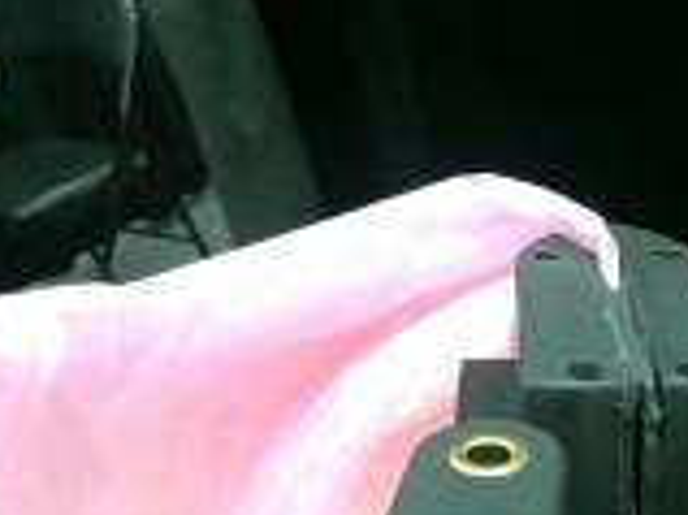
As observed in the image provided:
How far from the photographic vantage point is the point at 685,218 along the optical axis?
1208 millimetres

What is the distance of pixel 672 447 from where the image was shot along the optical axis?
0.078 meters

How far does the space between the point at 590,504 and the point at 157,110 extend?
6.775 ft

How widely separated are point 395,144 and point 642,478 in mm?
1429

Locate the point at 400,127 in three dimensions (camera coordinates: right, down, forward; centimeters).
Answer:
(9.2, -19.9, 147.1)

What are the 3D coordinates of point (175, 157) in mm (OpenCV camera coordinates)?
(-373, -227, 2292)

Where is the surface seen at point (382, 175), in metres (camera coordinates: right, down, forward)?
(0.069, -0.132, 1.548)

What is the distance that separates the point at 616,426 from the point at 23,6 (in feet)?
7.668

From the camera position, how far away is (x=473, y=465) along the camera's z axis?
7.4 centimetres

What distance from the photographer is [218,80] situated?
149.8 cm

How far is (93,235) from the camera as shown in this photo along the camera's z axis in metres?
2.571

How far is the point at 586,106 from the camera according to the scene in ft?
4.045

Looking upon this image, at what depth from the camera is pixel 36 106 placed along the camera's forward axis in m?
2.443

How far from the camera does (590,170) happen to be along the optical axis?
1.275 metres

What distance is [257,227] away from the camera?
5.222 ft

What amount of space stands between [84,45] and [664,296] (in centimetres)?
211.9
